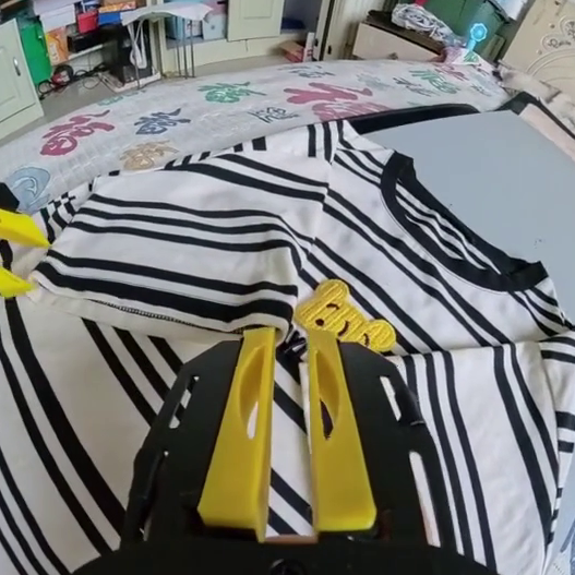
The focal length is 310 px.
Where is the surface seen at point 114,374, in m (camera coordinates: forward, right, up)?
(0.242, -0.156, -0.073)

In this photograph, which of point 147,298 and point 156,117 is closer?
point 147,298

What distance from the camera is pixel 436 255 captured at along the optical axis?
1.203ft

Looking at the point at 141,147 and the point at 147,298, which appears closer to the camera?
the point at 147,298

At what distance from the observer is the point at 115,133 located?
0.516 m

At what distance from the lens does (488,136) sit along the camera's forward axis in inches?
28.65

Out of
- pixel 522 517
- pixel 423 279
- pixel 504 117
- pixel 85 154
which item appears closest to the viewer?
pixel 522 517

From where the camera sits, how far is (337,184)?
42.6 cm

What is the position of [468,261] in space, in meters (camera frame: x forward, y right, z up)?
(0.373, 0.241, 0.042)

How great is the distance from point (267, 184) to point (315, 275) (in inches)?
6.14

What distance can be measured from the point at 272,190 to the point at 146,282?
0.198 meters

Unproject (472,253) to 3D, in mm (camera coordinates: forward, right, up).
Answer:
(386, 257, 55)

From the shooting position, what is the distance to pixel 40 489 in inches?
6.79

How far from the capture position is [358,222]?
0.386m

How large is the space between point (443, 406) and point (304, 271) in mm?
194

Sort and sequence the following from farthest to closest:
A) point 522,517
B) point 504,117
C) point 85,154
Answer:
point 504,117 → point 85,154 → point 522,517

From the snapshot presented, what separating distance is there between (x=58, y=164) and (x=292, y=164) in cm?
42.2

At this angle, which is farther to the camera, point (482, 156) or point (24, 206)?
point (482, 156)

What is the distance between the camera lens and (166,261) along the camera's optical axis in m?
0.316

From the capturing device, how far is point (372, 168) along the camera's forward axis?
18.25 inches

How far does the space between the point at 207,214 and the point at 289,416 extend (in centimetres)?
25.0

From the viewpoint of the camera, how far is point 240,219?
0.360 meters

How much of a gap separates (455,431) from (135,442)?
0.284m
